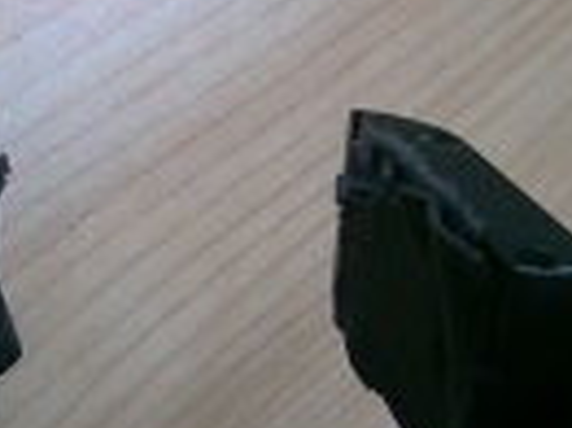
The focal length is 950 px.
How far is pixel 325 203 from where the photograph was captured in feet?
0.562

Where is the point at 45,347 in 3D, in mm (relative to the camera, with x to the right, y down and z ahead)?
(-36, 20, 141)

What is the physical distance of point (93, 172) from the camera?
5.95 inches

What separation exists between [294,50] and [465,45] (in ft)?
0.125

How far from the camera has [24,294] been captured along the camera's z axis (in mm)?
141

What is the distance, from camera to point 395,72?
0.186 m

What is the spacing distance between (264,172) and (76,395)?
5.1cm

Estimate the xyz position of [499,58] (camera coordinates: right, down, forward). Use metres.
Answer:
(0.041, -0.031, 0.200)

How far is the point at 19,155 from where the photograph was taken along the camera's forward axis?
146 mm

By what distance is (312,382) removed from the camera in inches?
6.36

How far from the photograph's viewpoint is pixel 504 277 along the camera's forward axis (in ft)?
0.262

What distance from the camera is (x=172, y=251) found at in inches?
6.09

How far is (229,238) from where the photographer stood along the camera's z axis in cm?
16.0

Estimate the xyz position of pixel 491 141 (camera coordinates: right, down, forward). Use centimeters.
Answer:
(3.7, -1.4, 19.3)

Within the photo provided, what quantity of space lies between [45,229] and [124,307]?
0.69 inches
